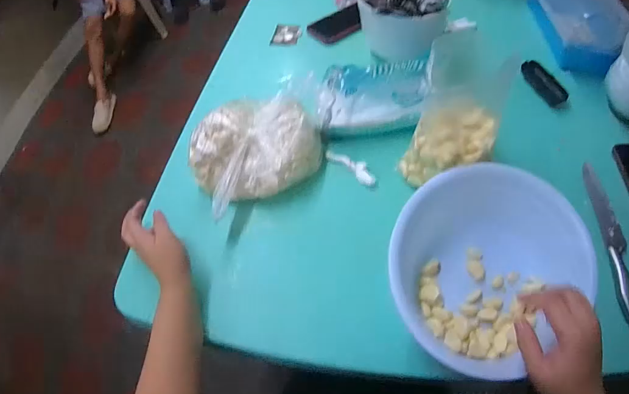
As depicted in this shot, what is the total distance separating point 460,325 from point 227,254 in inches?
12.61

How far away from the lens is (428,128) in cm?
46.4

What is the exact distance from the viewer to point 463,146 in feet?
1.475

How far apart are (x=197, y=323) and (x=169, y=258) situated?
8.8 cm

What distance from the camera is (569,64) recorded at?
1.910 ft

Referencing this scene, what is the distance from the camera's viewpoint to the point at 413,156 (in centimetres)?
50.0

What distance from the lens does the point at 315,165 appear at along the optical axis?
1.795ft

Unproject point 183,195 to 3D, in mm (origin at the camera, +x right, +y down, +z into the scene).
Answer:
(-206, -1, 565)

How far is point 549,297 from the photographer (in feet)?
0.937

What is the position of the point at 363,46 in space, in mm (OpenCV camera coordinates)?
(103, -302, 712)

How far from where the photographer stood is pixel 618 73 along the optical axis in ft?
1.605

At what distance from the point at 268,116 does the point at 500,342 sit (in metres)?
0.448

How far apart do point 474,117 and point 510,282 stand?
0.224 meters

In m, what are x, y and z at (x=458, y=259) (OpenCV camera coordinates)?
(0.189, 0.082, 0.459)

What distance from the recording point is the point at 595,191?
47.8cm

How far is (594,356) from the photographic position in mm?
244
